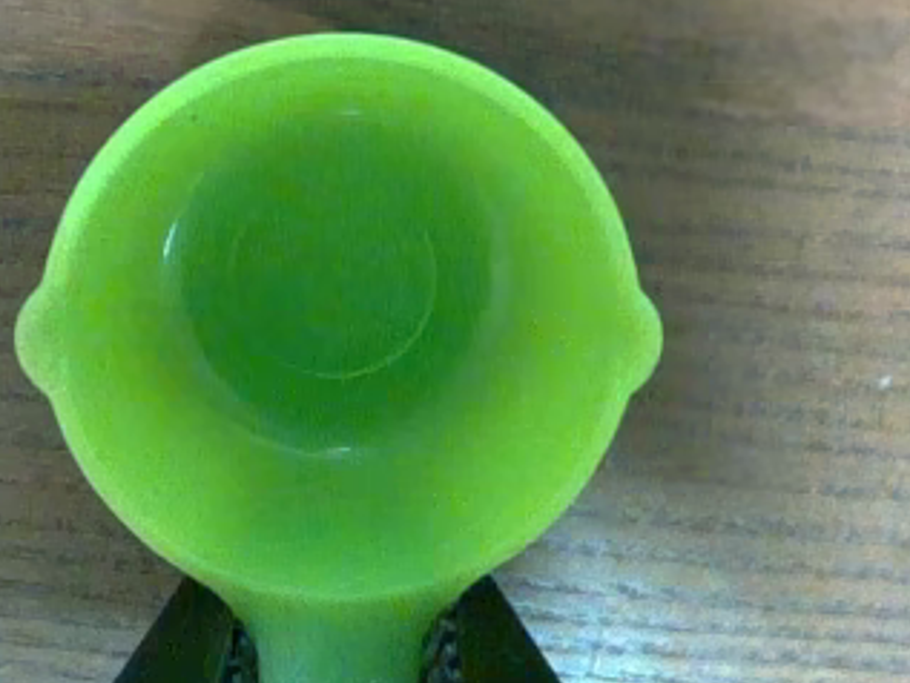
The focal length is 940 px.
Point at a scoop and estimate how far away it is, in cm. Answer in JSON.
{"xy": [337, 322], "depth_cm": 9.3}
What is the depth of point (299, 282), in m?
0.092
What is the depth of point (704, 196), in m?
0.096
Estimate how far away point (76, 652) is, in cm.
10.0
